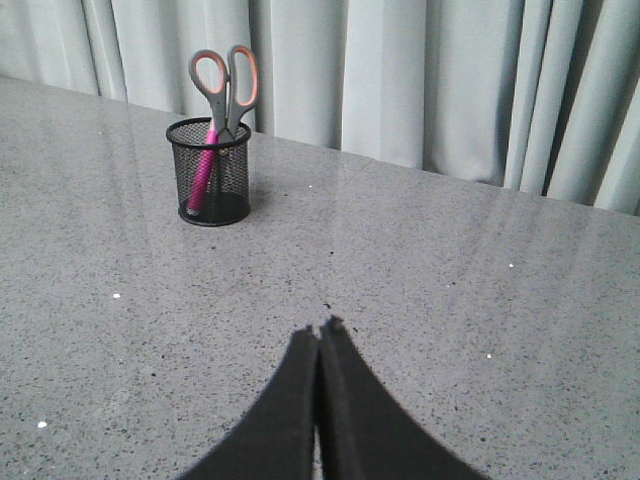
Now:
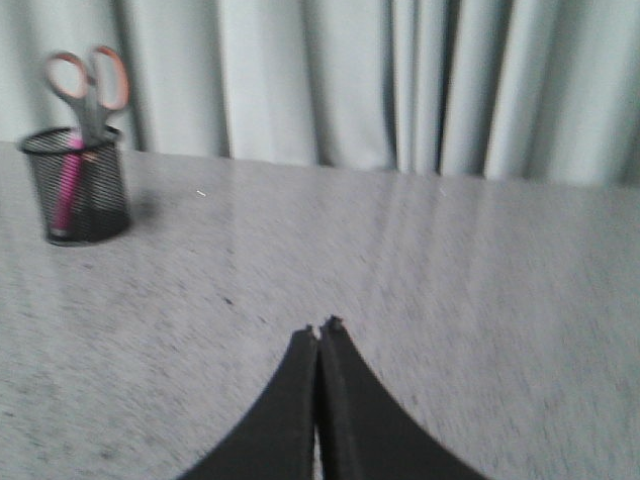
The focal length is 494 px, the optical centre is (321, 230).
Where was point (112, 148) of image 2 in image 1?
[241, 144]
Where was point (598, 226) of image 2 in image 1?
out of view
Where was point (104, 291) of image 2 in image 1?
[225, 275]
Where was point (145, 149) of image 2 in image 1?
[262, 130]
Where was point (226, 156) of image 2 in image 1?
[336, 148]
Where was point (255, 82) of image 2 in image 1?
[373, 82]
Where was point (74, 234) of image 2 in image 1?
[203, 216]
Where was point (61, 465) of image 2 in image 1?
[190, 426]
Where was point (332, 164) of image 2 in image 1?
[436, 169]
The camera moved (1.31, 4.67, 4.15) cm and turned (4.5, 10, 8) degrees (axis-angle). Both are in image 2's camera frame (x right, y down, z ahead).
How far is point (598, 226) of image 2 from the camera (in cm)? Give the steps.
In image 1: out of view, so can't triangulate
Depth ~ 50.1 cm
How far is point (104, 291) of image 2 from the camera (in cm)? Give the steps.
In image 1: (225, 275)
Lens distortion: small
Without the rotation = (225, 275) rotated by (-4.5, -10, -8) degrees = (141, 338)
Disparity in y = 338 - 291 = 47 px
Pixels from centre = 338 - 230 = 108 px
Depth = (focal length * move down - pixels from centre * move ahead) / disparity = (494 * 4.67 - 108 * 4.15) / 47 = (2306.98 - 448.2) / 47 = 1858.78 / 47 = 39.5 cm
